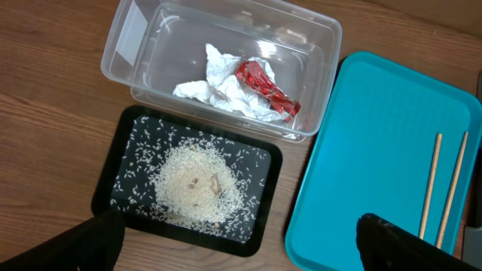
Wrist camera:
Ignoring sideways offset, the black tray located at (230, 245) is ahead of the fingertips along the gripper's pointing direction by 222 millimetres.
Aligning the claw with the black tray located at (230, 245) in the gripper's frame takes 20 millimetres left and 280 millimetres down.
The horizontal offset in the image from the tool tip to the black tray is 20 millimetres left.
